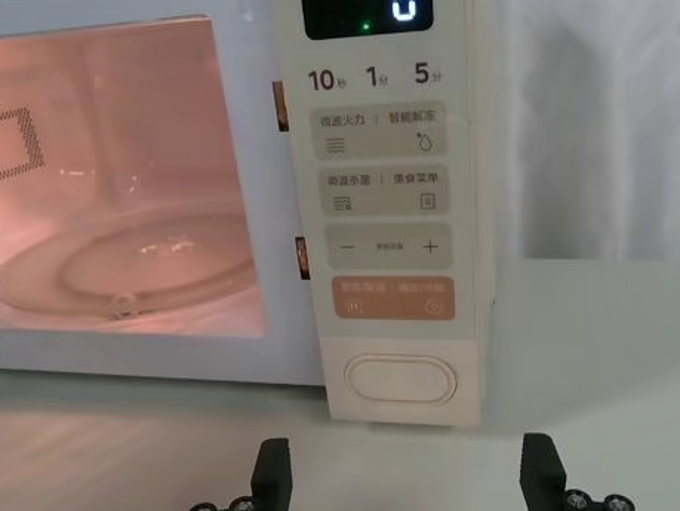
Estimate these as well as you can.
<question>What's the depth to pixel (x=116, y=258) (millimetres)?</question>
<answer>468mm</answer>
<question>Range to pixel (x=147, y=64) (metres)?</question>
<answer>0.573m</answer>
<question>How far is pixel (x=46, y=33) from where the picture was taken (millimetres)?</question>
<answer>272mm</answer>
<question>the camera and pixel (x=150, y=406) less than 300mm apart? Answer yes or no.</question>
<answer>No</answer>
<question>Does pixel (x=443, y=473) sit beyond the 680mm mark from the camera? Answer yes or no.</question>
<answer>No</answer>
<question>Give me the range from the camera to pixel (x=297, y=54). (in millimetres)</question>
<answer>244mm</answer>
